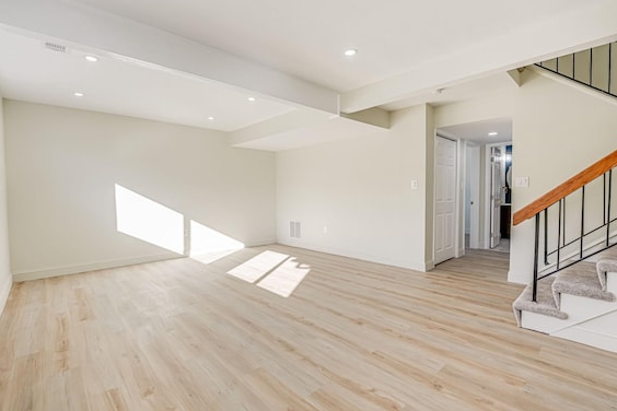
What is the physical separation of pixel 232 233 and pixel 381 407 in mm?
5239

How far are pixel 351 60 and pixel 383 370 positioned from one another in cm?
289

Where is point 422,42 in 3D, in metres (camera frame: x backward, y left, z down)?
(-2.77, -1.06, -1.53)

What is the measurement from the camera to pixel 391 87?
11.6 ft

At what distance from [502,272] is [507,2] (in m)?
3.61

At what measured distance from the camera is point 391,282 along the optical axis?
3974 mm

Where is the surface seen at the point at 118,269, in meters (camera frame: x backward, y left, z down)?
(-4.66, 3.16, 1.06)

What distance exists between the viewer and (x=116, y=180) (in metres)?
4.79

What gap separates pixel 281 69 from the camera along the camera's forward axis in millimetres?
3308

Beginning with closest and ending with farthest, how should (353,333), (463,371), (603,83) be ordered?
1. (463,371)
2. (353,333)
3. (603,83)

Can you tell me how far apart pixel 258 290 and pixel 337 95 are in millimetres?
2823

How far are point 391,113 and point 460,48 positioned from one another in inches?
79.4

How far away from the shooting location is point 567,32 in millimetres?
2423

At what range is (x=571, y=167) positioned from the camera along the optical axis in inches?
139

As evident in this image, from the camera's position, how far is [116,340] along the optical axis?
92.7 inches

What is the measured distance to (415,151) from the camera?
464 centimetres

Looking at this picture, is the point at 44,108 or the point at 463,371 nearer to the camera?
the point at 463,371

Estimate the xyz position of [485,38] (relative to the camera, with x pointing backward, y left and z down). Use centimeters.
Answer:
(-273, -160, -152)

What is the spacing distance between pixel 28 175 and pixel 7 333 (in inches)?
103

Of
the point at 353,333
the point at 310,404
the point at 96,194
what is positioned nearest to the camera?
the point at 310,404

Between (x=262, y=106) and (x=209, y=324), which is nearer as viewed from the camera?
(x=209, y=324)

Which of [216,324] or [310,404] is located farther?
[216,324]

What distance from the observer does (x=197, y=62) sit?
2696 mm
